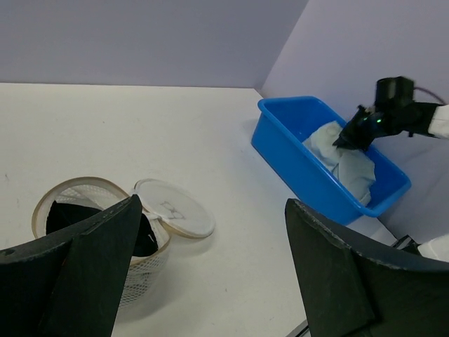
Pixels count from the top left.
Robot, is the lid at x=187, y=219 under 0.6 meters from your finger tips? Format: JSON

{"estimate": true}

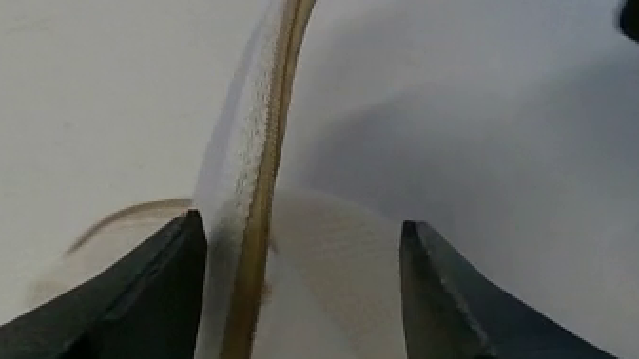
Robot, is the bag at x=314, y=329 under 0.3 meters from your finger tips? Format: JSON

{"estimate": true}

